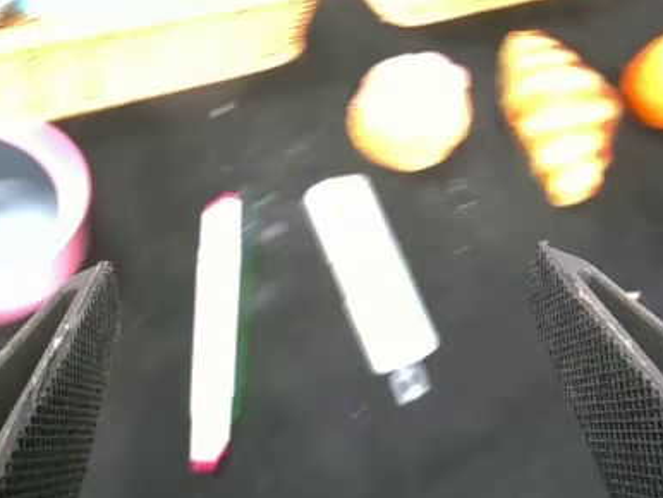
Which way does the striped croissant travel if it's shoved outward, away from the photo's middle, left or right?
(A) right
(B) left
-> A
Between saying the striped croissant is on the photo's right and saying it is on the photo's left, which is the mistake, the second or the first?
(A) the first
(B) the second
-> B
